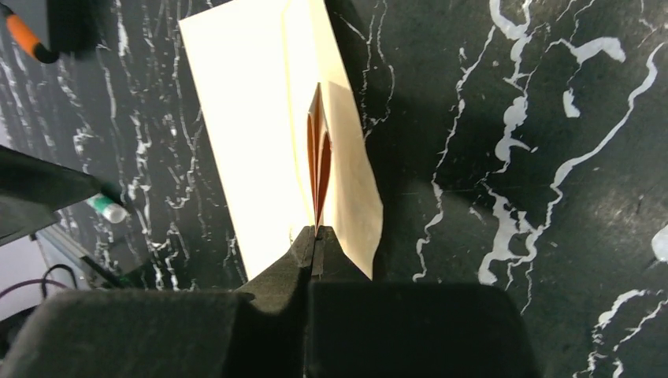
**Question:** Could you tell me how far apart the point at (472, 103) and the point at (238, 144) really are in mm?
**Answer:** Looks like 164 mm.

**Question:** what is distance of the point at (157, 275) to the camera
[mm]
**Answer:** 420 mm from the camera.

**Question:** At what distance from the camera does the point at (172, 136) appear in mm?
**Answer:** Approximately 291 mm.

**Question:** Looking at this photo, what's the depth of the point at (98, 173) in mm?
**Answer:** I'd say 406 mm.

